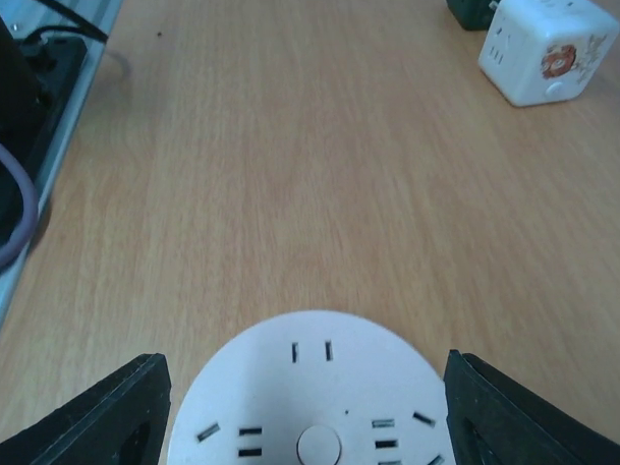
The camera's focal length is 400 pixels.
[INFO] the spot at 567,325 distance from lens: 7.4 inches.
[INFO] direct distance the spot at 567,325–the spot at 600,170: 4.7 inches.
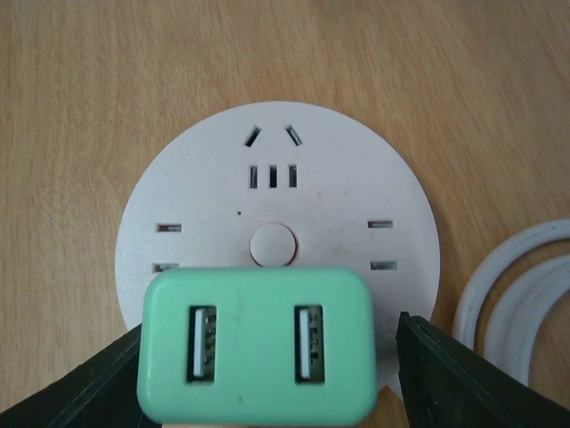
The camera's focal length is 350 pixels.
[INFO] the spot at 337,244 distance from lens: 4.2 inches.
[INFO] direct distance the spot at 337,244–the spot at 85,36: 6.6 inches.
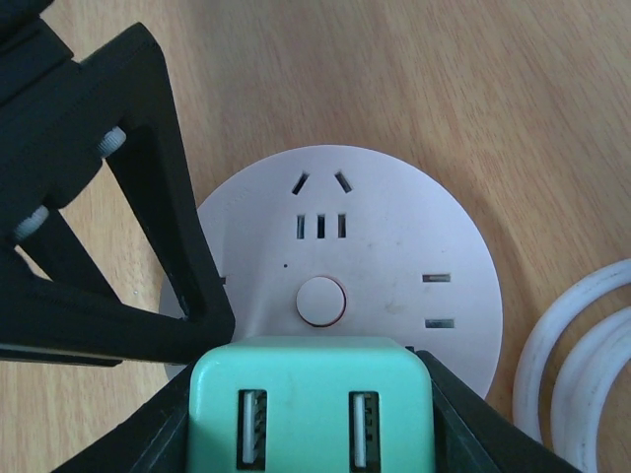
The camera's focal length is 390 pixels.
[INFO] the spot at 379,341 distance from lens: 3.4 inches.
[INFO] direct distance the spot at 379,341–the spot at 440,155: 3.5 inches.
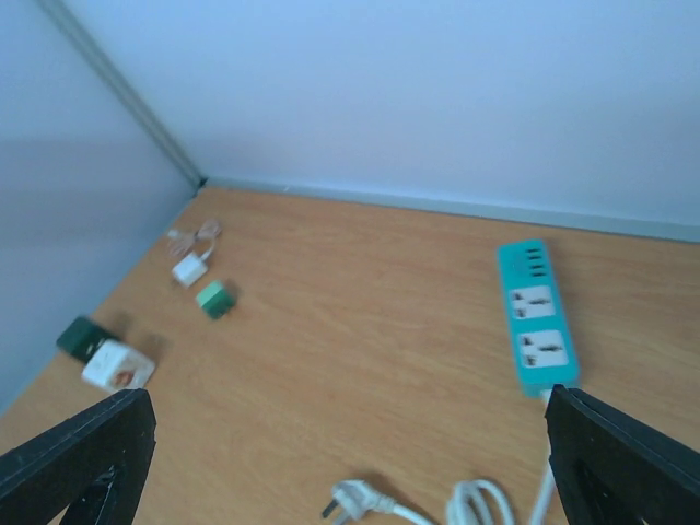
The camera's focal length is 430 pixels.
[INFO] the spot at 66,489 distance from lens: 2.6 inches.
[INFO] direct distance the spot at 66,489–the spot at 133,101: 34.1 inches.
